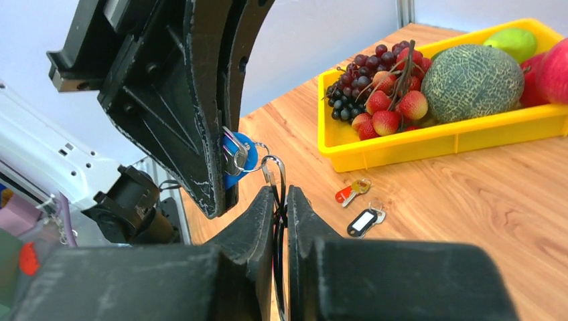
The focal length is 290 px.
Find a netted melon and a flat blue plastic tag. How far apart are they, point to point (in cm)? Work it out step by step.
Netted melon: at (472, 80), depth ≈ 35.5 cm
Flat blue plastic tag: at (252, 155), depth ≈ 14.2 cm
Offset in the image plane ≈ 27.1 cm
Depth offset = 35.5 - 14.2 = 21.3 cm
Straight-line distance = √(offset in the image plane² + depth offset²) = √(27.1² + 21.3²) = 34.5 cm
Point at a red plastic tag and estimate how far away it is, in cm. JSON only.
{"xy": [344, 194], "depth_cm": 42.6}
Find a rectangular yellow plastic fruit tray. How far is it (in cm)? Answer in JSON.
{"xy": [429, 137], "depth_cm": 37.9}
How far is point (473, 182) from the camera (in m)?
0.37
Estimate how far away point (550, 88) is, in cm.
32.1
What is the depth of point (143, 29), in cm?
11.9
